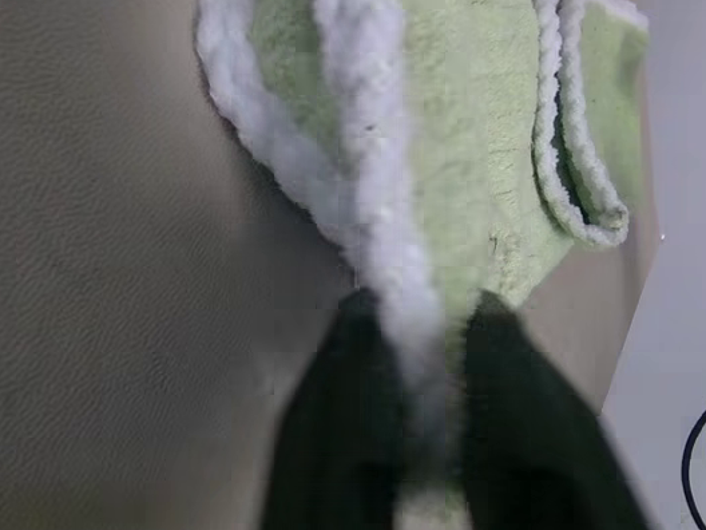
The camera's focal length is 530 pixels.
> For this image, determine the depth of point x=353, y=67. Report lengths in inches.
Approximately 3.1 in.
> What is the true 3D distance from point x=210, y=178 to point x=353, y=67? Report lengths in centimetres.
My estimate is 3.6 cm.
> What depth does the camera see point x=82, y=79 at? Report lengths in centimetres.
Estimated at 8.0 cm.
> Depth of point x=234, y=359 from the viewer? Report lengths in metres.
It's roughly 0.106 m from the lens.
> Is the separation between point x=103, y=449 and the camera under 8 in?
Yes
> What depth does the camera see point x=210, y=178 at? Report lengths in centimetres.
Point x=210, y=178 sits about 9.9 cm away.
